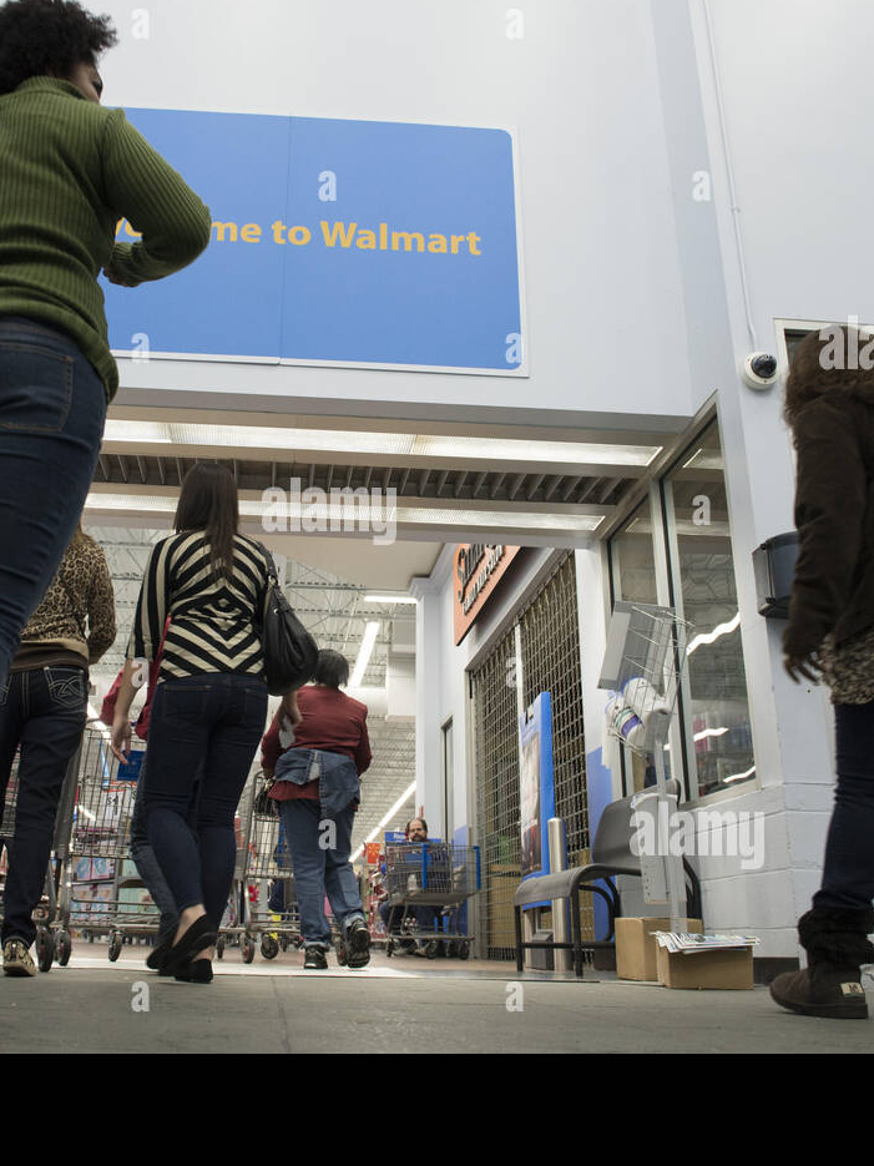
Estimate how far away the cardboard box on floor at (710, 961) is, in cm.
396.1
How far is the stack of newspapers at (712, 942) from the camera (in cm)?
388.5
